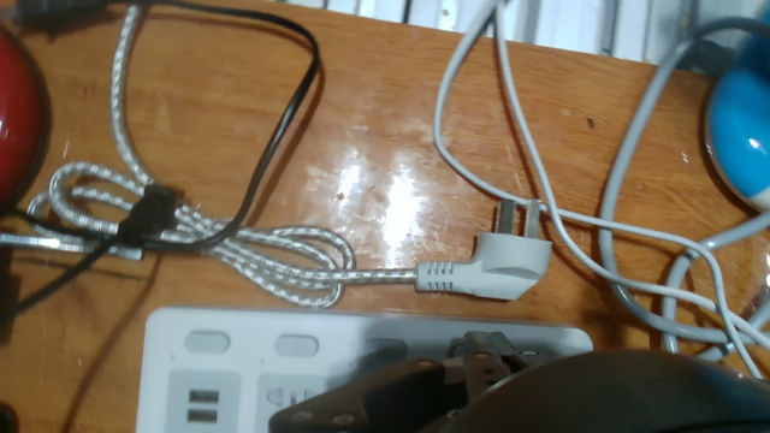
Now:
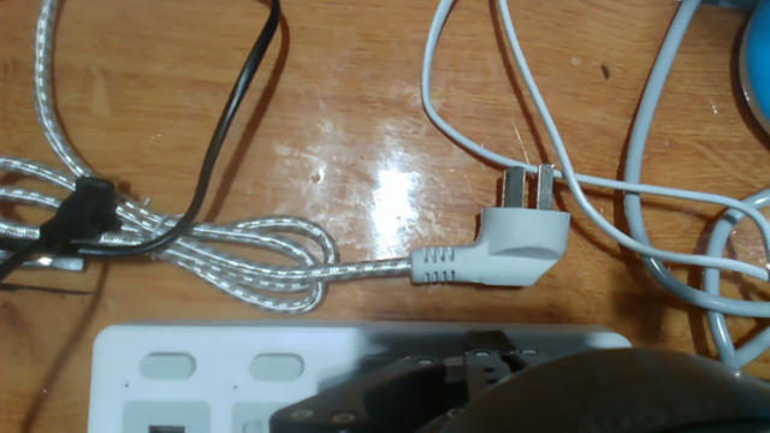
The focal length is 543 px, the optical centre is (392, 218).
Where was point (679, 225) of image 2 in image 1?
[646, 258]
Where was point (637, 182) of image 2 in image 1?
[610, 219]
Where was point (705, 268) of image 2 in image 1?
[664, 297]
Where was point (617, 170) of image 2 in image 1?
[596, 207]
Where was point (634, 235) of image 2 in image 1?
[605, 264]
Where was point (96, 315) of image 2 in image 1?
[149, 297]
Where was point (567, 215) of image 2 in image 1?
[549, 244]
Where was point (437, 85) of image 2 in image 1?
[447, 125]
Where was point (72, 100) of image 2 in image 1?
[140, 118]
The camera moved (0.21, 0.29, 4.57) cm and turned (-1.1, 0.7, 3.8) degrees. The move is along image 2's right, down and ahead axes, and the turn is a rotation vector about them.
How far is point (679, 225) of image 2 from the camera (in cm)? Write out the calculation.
In image 1: (646, 258)
Lens distortion: small
Without the rotation = (646, 258) rotated by (1.1, -0.7, -3.8) degrees = (639, 231)
Parallax in x = 639 - 679 = -40 px
Pixels from centre = 639 - 392 = 247 px
Depth = (focal length * move right - pixels from centre * move ahead) / parallax = (543 * 0.21 - 247 * 4.57) / (-40) = (114.03 - 1128.79) / (-40) = -1014.76 / (-40) = 25.4 cm
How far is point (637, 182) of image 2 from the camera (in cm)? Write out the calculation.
In image 1: (610, 219)
Lens distortion: small
Without the rotation = (610, 219) rotated by (1.1, -0.7, -3.8) degrees = (602, 194)
Parallax in x = 602 - 637 = -35 px
Pixels from centre = 602 - 392 = 210 px
Depth = (focal length * move right - pixels from centre * move ahead) / parallax = (543 * 0.21 - 210 * 4.57) / (-35) = (114.03 - 959.7) / (-35) = -845.67 / (-35) = 24.2 cm
